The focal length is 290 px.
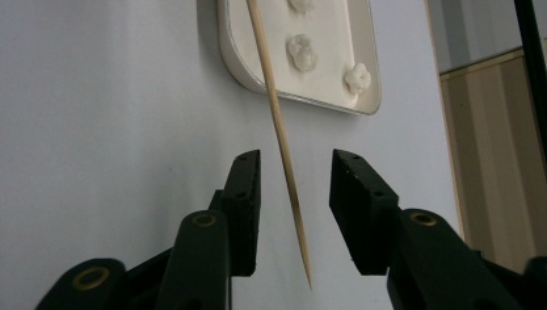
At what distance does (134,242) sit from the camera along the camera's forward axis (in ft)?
0.35

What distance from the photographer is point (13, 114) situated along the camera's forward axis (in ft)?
0.29

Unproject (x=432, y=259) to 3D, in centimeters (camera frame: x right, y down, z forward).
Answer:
(3.0, 2.0, 5.5)

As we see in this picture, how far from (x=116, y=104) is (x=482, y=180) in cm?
134.7

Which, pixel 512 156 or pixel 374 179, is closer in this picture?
pixel 374 179

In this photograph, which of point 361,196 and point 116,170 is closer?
point 361,196

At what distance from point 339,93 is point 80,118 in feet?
0.56

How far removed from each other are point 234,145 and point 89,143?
0.211ft

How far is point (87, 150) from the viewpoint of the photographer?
101mm

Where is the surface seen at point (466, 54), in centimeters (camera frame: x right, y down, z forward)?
(73.1, -38.0, 107.4)

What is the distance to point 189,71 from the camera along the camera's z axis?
0.14 m

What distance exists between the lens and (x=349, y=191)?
0.276 feet

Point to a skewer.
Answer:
(280, 125)

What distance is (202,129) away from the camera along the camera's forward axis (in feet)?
0.45

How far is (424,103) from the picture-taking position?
359 mm

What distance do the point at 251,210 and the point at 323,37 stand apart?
0.599 feet

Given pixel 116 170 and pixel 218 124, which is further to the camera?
pixel 218 124

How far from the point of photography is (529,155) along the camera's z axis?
1.01m
